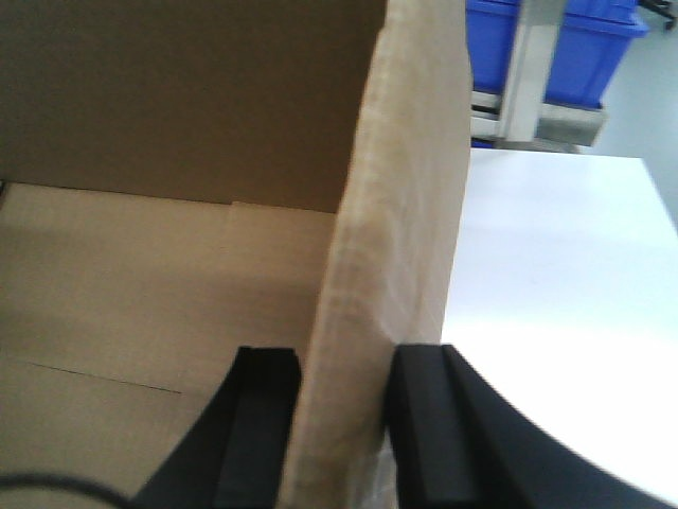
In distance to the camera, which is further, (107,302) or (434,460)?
(107,302)

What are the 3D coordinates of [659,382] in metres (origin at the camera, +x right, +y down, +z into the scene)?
(0.320, 0.145, 0.522)

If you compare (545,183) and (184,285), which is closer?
(184,285)

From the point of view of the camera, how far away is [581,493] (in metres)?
0.061

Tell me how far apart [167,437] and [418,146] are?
11.48 inches

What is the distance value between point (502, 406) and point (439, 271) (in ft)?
0.338

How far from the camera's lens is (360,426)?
88 mm

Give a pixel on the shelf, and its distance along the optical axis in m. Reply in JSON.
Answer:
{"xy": [530, 74], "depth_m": 0.761}

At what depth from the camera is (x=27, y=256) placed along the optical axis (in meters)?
0.396

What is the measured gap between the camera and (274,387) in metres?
0.092

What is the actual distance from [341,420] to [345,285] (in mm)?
21

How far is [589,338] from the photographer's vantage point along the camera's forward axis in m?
0.562

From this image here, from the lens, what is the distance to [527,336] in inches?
22.36

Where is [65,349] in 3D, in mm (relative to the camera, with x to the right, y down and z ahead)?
(-184, 77, 358)

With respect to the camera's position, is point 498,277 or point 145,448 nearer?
point 145,448

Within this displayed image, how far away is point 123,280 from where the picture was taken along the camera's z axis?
35.5cm

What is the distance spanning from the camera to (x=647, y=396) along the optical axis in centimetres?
51.4
